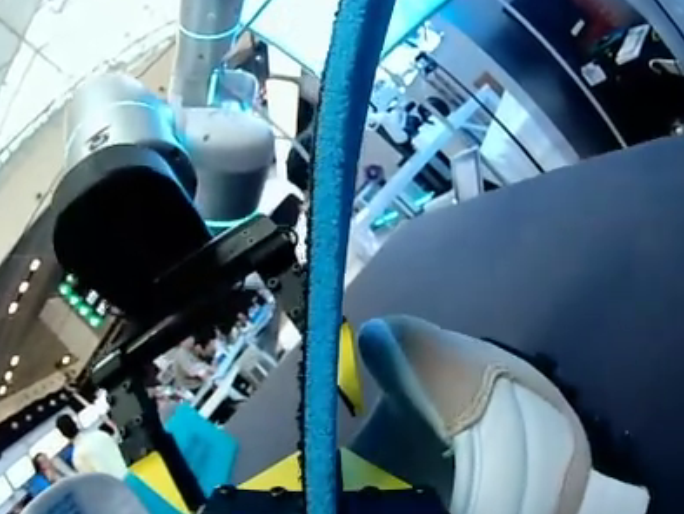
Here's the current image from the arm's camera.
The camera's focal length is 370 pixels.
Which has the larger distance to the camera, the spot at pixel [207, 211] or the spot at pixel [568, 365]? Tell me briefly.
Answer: The spot at pixel [207, 211] lies farther out.
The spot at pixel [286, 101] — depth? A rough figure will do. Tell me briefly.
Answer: Roughly 5.2 m.
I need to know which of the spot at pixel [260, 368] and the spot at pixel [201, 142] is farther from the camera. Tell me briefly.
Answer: The spot at pixel [260, 368] lies farther out.
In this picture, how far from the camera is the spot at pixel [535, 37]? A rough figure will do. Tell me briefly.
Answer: That's 1.3 m.
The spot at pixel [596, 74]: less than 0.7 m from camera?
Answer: no
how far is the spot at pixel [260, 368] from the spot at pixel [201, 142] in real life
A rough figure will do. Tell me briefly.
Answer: Close to 2.5 m.
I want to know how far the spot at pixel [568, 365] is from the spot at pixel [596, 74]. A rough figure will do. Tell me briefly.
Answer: approx 1.9 m
